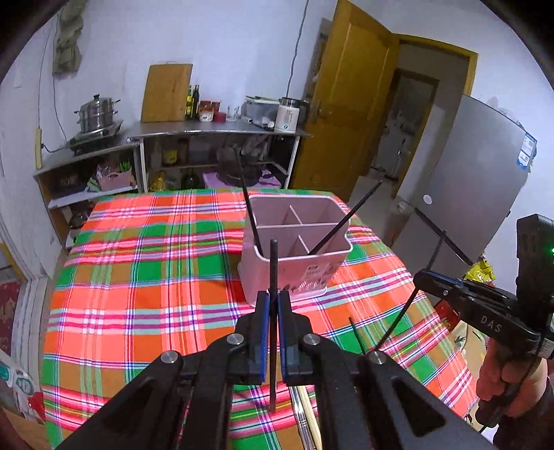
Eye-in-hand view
Give me the depth of the point at (128,314).
(a) 134 millimeters
(b) 252 millimeters
-> (b)
Quick sanity check: the point at (407,287) more than 840 millimeters out from the camera?
(a) No
(b) Yes
-> (a)
Tell me the distance from the viewpoint to the point at (392,197).
(a) 747 millimeters
(b) 2851 millimeters
(c) 1459 millimeters
(d) 5572 millimeters
-> (b)
As seen in the photo, which lies farther from the camera: the point at (272,104) or the point at (384,114)?
(a) the point at (384,114)
(b) the point at (272,104)
-> (a)
How far off is the point at (272,104) from the point at (128,314)?
(a) 333 millimeters
(b) 1490 millimeters
(c) 705 millimeters
-> (b)
Which is nearest the camera out of the point at (99,169) and the point at (108,240)?
(a) the point at (99,169)
(b) the point at (108,240)
-> (b)
